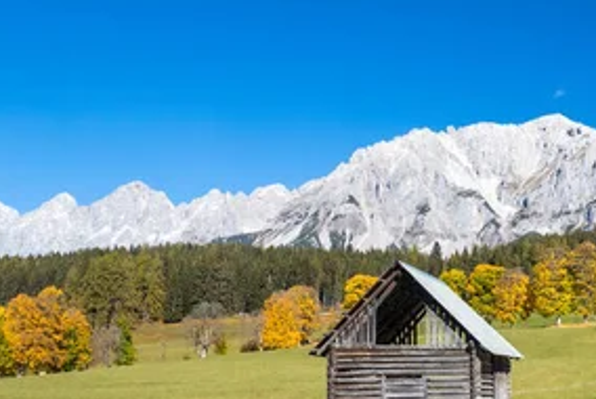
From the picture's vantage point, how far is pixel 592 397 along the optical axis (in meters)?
39.7

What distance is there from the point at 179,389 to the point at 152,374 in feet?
54.9

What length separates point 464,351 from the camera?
1199 inches

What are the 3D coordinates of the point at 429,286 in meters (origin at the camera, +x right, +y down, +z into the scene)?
(6.11, 4.10, 32.23)

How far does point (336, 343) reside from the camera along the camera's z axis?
108 feet

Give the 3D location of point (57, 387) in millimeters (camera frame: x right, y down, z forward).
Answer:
(-22049, 17853, 69672)

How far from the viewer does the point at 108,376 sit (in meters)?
78.3

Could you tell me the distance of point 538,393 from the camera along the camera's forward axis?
4583 centimetres

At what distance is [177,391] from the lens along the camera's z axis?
201 ft

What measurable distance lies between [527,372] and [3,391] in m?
47.2

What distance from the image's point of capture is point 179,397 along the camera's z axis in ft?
186

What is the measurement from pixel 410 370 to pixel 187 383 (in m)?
40.7

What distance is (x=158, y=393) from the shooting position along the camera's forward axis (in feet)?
197

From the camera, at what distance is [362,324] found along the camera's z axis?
108ft

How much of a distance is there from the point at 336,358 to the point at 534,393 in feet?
67.4

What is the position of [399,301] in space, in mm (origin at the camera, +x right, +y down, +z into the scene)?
(4988, 5030, 33998)

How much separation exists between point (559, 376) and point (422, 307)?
2804cm

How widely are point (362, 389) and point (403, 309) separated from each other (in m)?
4.66
